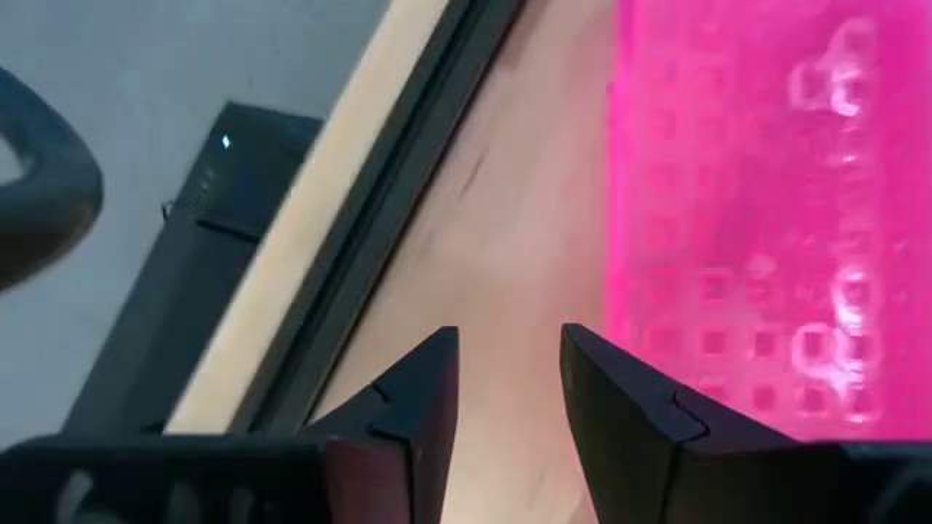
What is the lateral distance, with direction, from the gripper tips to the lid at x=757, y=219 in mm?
right: 86
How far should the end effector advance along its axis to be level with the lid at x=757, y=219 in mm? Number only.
57
